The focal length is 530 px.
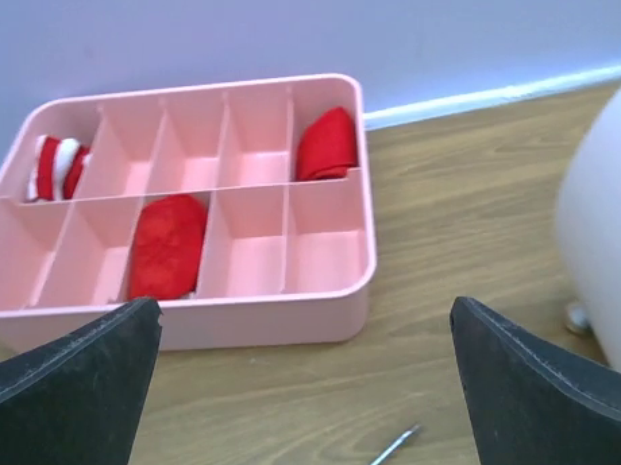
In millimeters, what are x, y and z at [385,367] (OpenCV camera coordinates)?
(56, 100, 388)

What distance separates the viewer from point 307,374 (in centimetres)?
39.2

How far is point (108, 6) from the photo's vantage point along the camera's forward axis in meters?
0.445

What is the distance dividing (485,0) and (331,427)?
412mm

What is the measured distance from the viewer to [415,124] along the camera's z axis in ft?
1.799

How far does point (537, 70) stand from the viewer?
0.569 metres

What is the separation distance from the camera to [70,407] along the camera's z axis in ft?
0.332

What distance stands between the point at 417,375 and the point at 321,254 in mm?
132

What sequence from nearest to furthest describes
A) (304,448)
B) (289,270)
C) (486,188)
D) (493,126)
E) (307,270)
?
(304,448)
(289,270)
(307,270)
(486,188)
(493,126)

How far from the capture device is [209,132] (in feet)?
1.670

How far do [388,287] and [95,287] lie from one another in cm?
24.7

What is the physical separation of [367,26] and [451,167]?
15.6 centimetres

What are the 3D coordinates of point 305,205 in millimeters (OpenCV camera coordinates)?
(-4, -22, 436)

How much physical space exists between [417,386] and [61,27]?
411mm

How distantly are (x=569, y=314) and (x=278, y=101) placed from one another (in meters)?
0.306

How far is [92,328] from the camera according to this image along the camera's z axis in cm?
11.8

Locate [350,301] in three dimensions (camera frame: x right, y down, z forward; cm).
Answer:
(2.6, 4.5, 34.4)

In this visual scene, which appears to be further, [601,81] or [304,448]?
[601,81]

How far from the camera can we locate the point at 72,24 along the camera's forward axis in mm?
452

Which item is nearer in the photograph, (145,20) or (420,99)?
(145,20)

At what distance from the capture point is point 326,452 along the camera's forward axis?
0.355 m

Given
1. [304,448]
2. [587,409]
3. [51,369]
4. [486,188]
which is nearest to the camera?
[587,409]

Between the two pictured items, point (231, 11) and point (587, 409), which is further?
point (231, 11)
